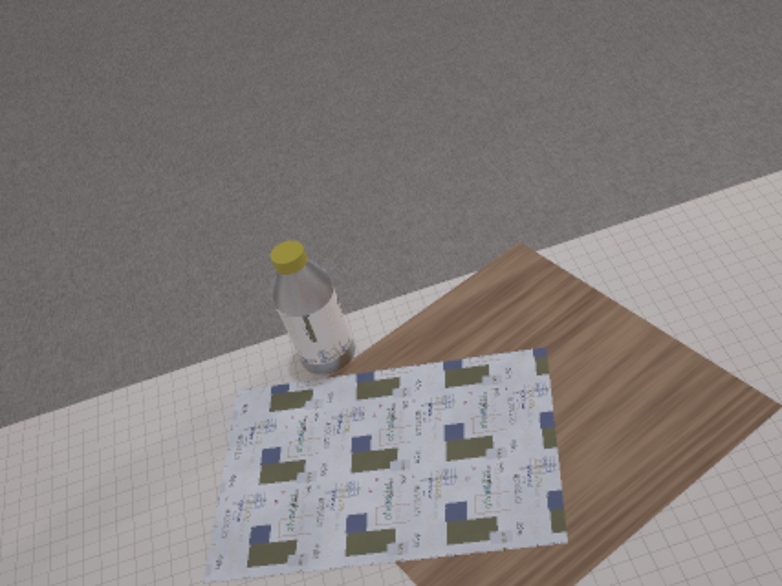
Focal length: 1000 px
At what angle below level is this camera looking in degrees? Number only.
41
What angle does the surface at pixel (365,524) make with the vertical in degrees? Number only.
90
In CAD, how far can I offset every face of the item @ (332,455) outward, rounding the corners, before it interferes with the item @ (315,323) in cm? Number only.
0.5
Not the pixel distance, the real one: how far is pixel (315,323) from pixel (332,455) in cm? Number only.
12.0
